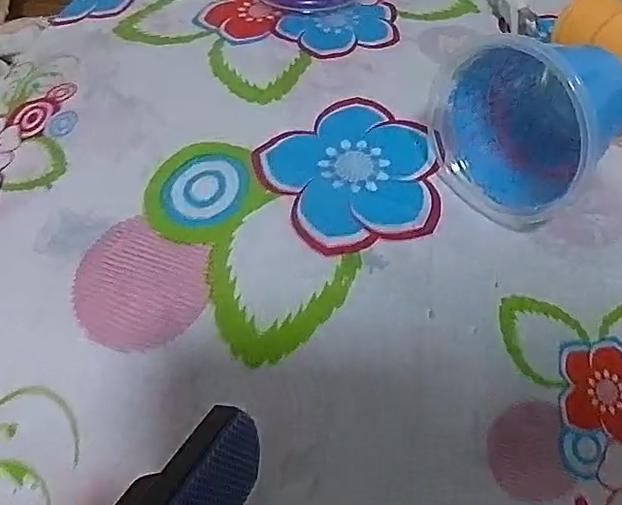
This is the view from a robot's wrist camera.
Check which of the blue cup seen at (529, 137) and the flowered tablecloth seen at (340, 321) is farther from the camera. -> The blue cup.
